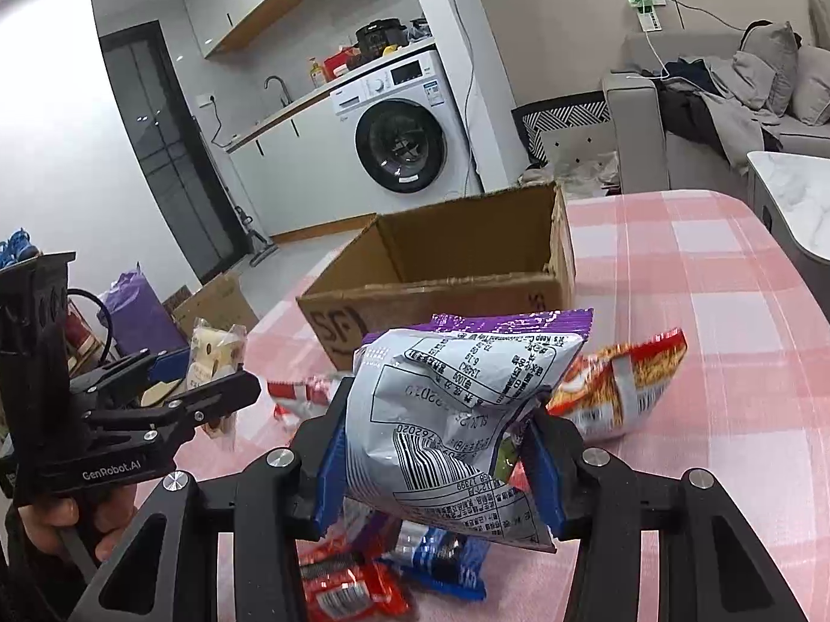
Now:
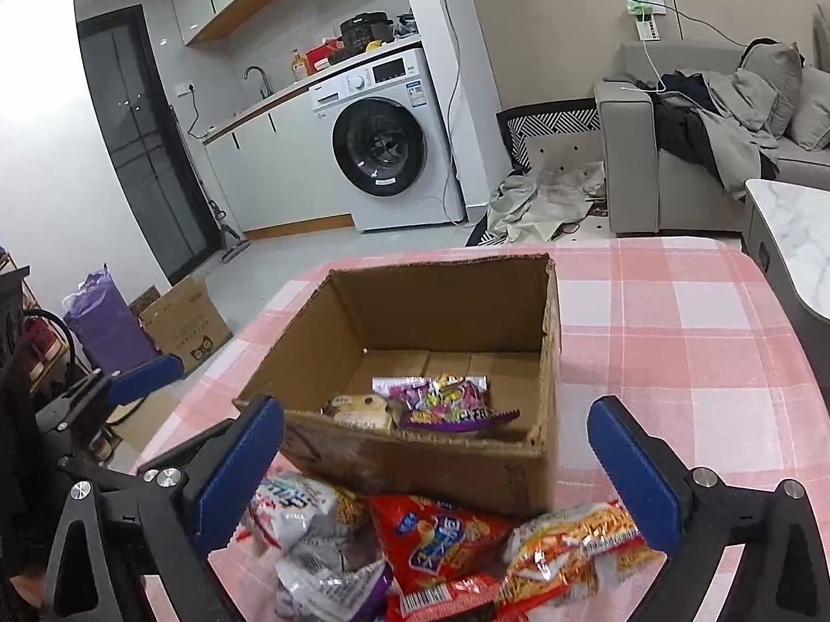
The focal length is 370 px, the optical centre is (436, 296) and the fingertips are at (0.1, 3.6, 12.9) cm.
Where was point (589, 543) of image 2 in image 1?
[607, 357]
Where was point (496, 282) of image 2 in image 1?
[513, 210]
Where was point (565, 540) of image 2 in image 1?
[587, 358]
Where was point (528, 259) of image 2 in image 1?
[540, 187]
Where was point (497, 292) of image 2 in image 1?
[515, 217]
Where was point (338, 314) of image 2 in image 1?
[383, 254]
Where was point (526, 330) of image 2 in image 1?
[542, 253]
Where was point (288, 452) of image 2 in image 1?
[340, 351]
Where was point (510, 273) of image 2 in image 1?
[525, 200]
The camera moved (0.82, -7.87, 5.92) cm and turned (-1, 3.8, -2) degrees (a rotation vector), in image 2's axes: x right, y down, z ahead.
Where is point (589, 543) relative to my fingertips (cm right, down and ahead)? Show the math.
In image 1: (607, 357)
Lens distortion: too large to triangulate
Depth ≈ 12.9 cm
Right of the camera ≈ 6.9 cm
Down from the camera ≈ 11.2 cm
From the fingertips = (right, down, depth) - fingertips = (6.9, 11.2, 12.9) - (0.1, 3.6, 12.9) = (6.8, 7.6, 0.0) cm
Between the fingers? no
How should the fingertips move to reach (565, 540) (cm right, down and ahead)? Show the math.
In image 1: (587, 358)
Lens distortion: too large to triangulate
Depth ≈ 13.4 cm
Right of the camera ≈ 5.9 cm
Down from the camera ≈ 11.2 cm
From the fingertips = (right, down, depth) - fingertips = (5.9, 11.2, 13.4) - (0.1, 3.6, 12.9) = (5.8, 7.6, 0.5) cm
Between the fingers? no
